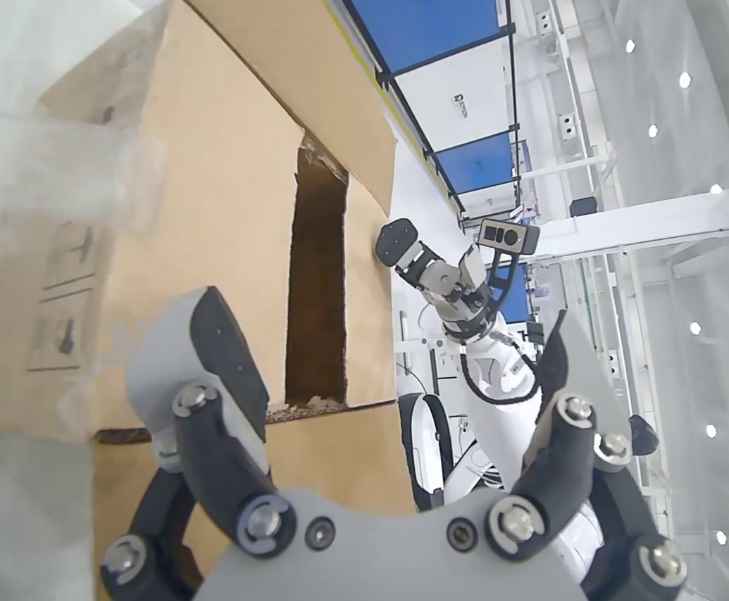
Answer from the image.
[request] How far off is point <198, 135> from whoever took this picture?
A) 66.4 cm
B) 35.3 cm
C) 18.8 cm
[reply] C
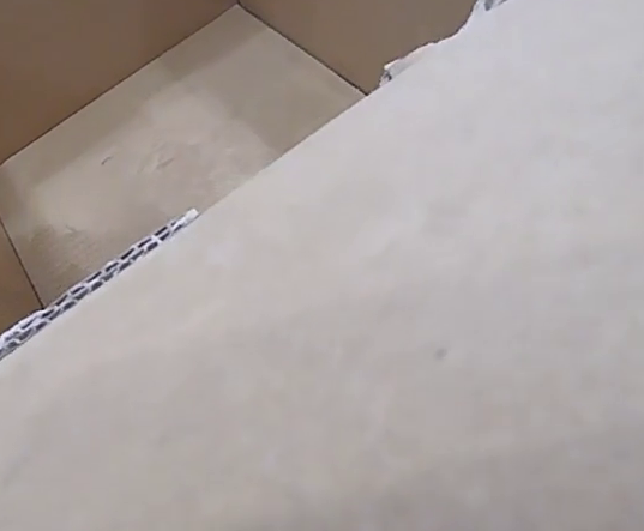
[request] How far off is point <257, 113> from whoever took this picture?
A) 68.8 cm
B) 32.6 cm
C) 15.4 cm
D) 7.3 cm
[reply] B
